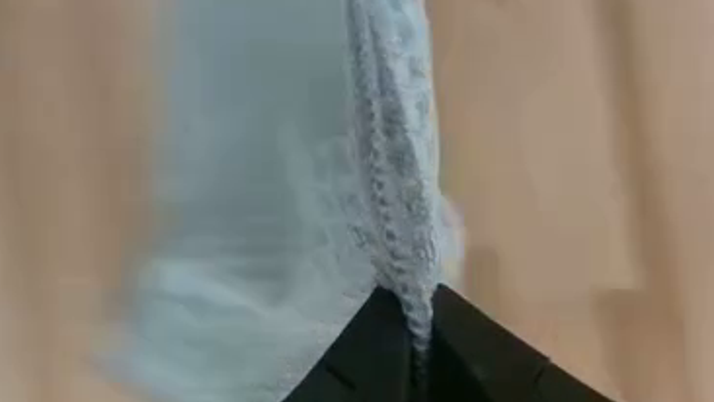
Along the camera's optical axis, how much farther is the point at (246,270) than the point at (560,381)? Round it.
approximately 17 centimeters
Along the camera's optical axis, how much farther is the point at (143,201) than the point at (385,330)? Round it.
approximately 17 centimeters
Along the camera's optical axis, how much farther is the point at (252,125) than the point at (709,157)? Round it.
approximately 4 centimeters
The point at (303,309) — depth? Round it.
approximately 23 centimeters
